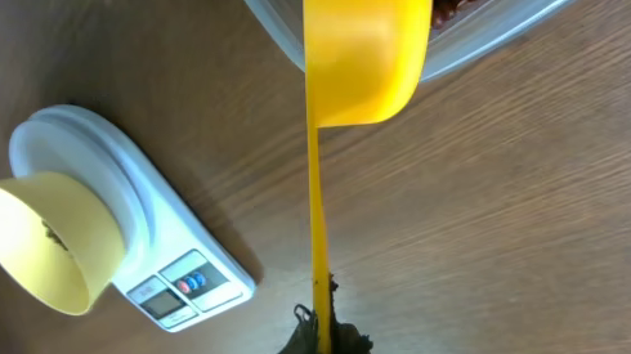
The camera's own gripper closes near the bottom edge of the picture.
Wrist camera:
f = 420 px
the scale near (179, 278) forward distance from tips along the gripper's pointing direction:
222 mm.
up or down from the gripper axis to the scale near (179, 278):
Down.
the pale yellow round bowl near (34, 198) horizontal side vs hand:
Left.
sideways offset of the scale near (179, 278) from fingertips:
133 mm to the left.
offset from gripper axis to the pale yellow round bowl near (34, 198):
202 mm to the left / 50 mm down.
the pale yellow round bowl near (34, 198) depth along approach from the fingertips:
178 mm.
